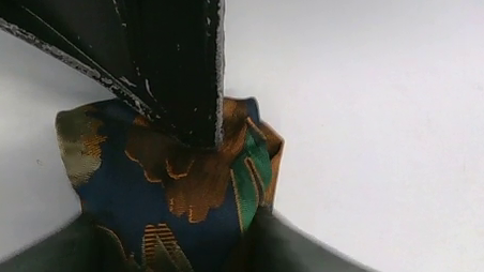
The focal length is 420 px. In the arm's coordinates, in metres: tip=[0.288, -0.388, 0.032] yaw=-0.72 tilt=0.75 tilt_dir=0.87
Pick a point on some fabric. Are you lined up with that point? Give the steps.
Fabric: at (174, 206)
Spot straight below the gripper: (176, 205)
Offset right in the picture ≈ 0.000 m
Offset up in the picture ≈ 0.008 m
Picture right, in the arm's axes = (cos(yaw), sin(yaw)) = (cos(-0.72), sin(-0.72)) = (0.752, -0.659)
Picture up, in the arm's axes = (-sin(yaw), cos(yaw)) = (0.659, 0.752)
Move = offset right * picture right + offset up * picture up = 0.000 * (0.752, -0.659) + 0.008 * (0.659, 0.752) = (0.005, 0.006) m
New position = tip + move = (0.288, -0.388) + (0.005, 0.006) = (0.293, -0.382) m
Length of the move = sqrt(0.005^2 + 0.006^2) = 0.008 m
Lined up (within 0.02 m)? 0.008 < 0.02, so yes
